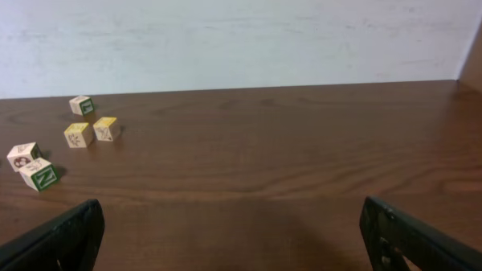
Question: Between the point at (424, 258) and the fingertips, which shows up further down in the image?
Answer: The point at (424, 258) is further down in the image.

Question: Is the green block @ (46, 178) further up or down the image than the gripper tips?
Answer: The green block @ (46, 178) is further up in the image.

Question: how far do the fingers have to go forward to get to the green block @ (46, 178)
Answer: Roughly 21.3 centimeters ahead of the tips.

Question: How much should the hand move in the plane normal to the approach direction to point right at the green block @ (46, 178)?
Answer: It's 24.4 centimeters left and 13.8 centimeters down.

